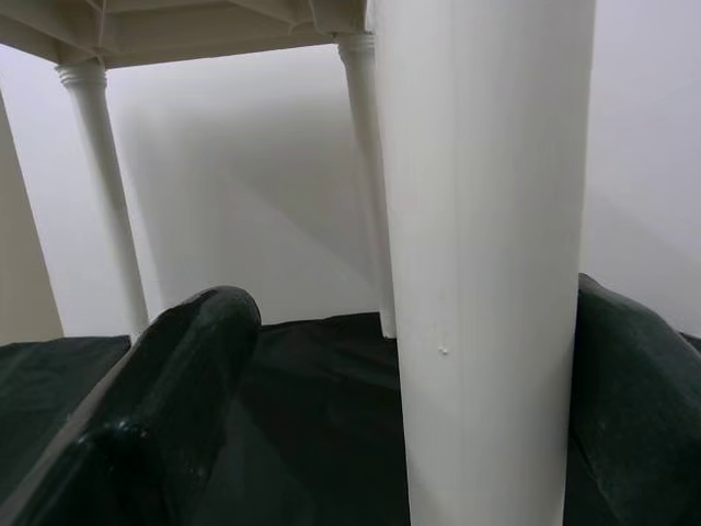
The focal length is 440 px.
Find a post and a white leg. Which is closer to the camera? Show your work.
Post: pixel (83, 79), depth ≈ 36.5 cm
White leg: pixel (483, 79), depth ≈ 6.1 cm
Depths: 6.1 < 36.5
Closer to the camera: white leg
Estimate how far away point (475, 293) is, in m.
0.068
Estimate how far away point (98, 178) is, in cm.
39.7
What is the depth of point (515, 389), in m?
0.071
